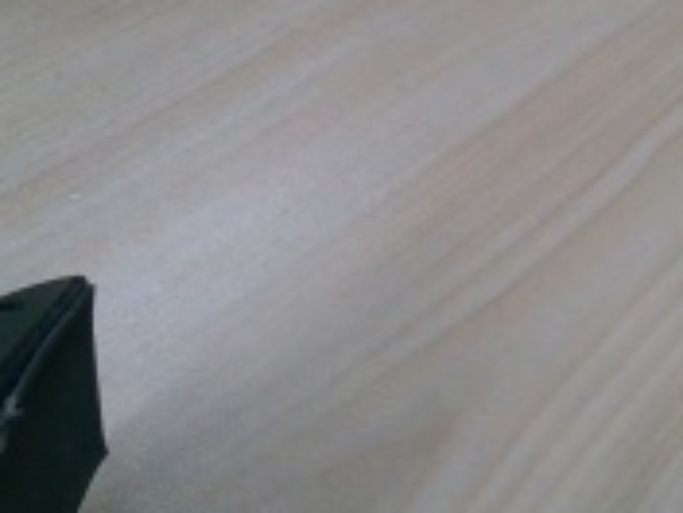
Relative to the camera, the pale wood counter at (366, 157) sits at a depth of 6.3 inches.
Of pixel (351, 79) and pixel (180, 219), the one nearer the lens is pixel (180, 219).
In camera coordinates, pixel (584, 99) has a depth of 7.1 inches.
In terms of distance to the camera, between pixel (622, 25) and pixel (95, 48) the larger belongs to pixel (622, 25).
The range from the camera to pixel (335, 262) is 5.8 inches.
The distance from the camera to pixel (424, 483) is 5.3 inches.
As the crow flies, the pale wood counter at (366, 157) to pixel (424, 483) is 2.4 inches.
